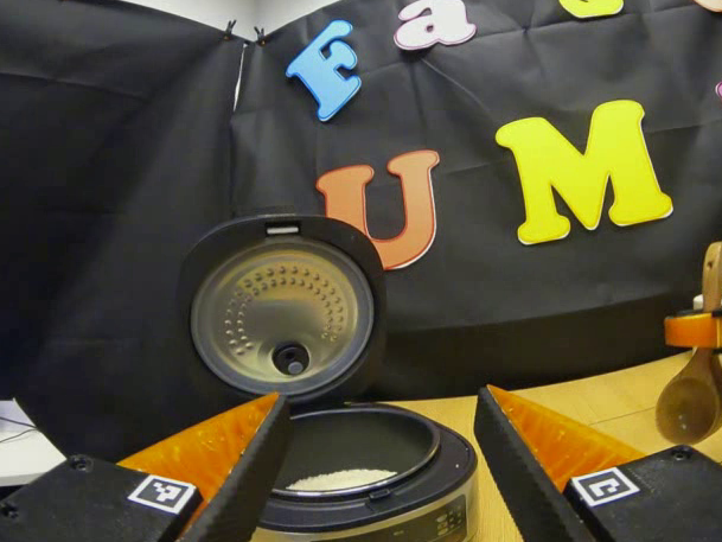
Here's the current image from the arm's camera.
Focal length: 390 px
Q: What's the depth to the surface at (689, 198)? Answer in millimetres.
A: 501 mm
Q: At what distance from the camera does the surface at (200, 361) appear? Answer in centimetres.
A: 33.4 cm
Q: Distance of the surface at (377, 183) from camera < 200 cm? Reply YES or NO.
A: YES
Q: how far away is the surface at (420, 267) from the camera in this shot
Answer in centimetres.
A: 75.9 cm
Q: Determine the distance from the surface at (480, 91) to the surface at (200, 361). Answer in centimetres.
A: 75.8 cm
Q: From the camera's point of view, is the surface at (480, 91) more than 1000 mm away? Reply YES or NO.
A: NO
